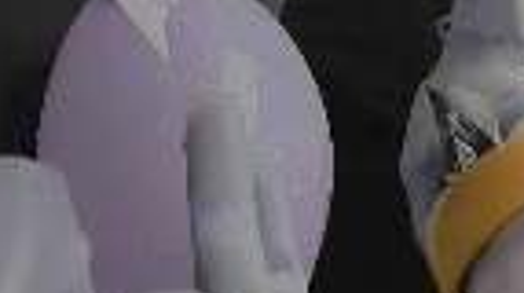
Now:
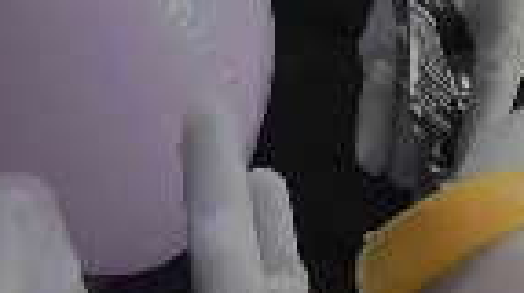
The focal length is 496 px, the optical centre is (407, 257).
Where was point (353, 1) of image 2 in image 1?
[389, 107]
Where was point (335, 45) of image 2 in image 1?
[376, 150]
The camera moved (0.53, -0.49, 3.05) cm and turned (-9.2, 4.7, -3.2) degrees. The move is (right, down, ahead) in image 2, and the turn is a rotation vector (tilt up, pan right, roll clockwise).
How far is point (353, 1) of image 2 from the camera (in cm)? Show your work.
Match in image 1: (389, 107)
Lens distortion: too large to triangulate
Estimated depth ≈ 101.0 cm
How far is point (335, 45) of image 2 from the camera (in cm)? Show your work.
Match in image 1: (376, 150)
Lens distortion: too large to triangulate
Estimated depth ≈ 95.0 cm
